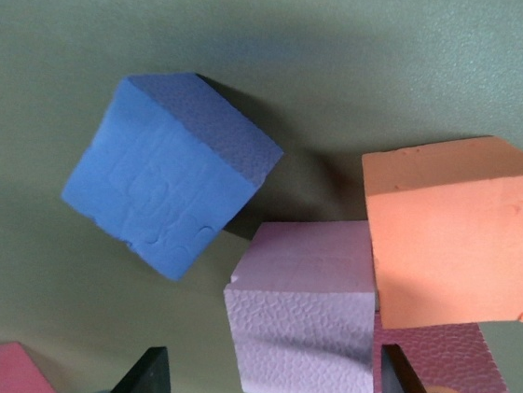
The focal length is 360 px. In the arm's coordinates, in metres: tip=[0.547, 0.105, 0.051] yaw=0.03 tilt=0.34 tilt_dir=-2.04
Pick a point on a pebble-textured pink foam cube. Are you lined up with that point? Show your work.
Pebble-textured pink foam cube: at (300, 290)
Spot straight below the gripper: (275, 351)
Offset right in the image: about 0.013 m
Offset up in the image: about 0.040 m
Image right, in the arm's axes = (cos(yaw), sin(yaw)) = (cos(0.03), sin(0.03)) = (1.000, 0.030)
Image up, in the arm's axes = (-sin(yaw), cos(yaw)) = (-0.030, 1.000)
Move = offset right * image right + offset up * image up = 0.013 * (1.000, 0.030) + 0.040 * (-0.030, 1.000) = (0.012, 0.040) m
Goal = tip + move = (0.547, 0.105) + (0.012, 0.040) = (0.559, 0.145) m
Distance to move = sqrt(0.012^2 + 0.040^2) = 0.042 m
Lined up (within 0.02 m)? 0.042 >= 0.02, so no
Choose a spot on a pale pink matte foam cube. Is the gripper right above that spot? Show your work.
Pale pink matte foam cube: at (449, 356)
Spot straight below the gripper: (275, 351)
Offset right in the image: about 0.083 m
Offset up in the image: about -0.012 m
Image right, in the arm's axes = (cos(yaw), sin(yaw)) = (cos(0.03), sin(0.03)) = (1.000, 0.030)
Image up, in the arm's axes = (-sin(yaw), cos(yaw)) = (-0.030, 1.000)
Move = offset right * image right + offset up * image up = 0.083 * (1.000, 0.030) + (-0.012) * (-0.030, 1.000) = (0.083, -0.010) m
Goal = tip + move = (0.547, 0.105) + (0.083, -0.010) = (0.630, 0.095) m
Distance to move = sqrt(0.083^2 + (-0.010)^2) = 0.084 m
Lined up (within 0.02 m)? 0.084 >= 0.02, so no
